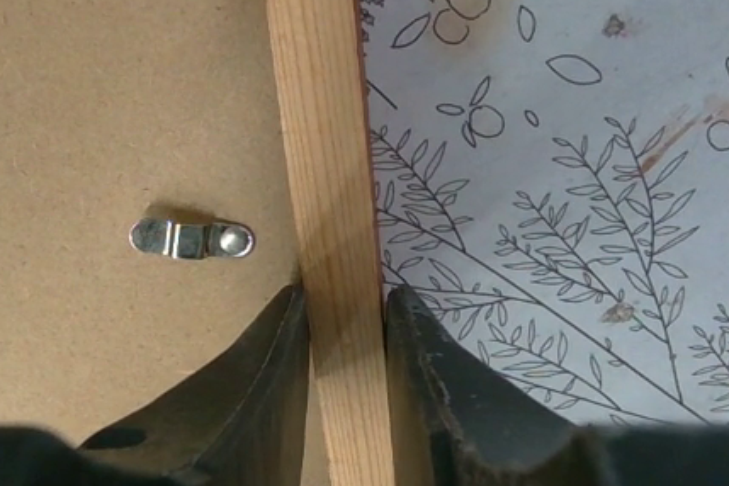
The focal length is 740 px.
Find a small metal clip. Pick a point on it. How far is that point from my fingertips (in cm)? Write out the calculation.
Where the fingertips would meet: at (346, 301), depth ≈ 14.9 cm
Small metal clip: at (165, 237), depth ≈ 14.6 cm
Forward = object depth - fingertip depth = 14.6 - 14.9 = -0.3 cm
Right of the fingertips ≈ -3.6 cm
Down from the fingertips ≈ -1.3 cm
Total distance = sqrt(forward^2 + right^2 + down^2) = sqrt((-0.3)^2 + (-3.6)^2 + (-1.3)^2) = 3.8 cm
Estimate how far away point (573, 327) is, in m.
0.159
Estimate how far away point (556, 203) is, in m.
0.148
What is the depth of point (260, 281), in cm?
15.3
